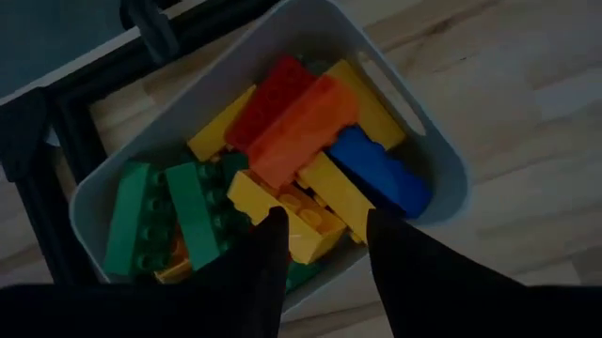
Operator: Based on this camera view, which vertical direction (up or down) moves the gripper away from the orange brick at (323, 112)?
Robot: Down.
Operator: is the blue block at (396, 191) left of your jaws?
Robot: No.
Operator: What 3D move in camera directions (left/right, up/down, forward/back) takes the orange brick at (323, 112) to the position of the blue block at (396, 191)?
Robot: 4.1 cm right, 4.1 cm down, 1.1 cm forward.
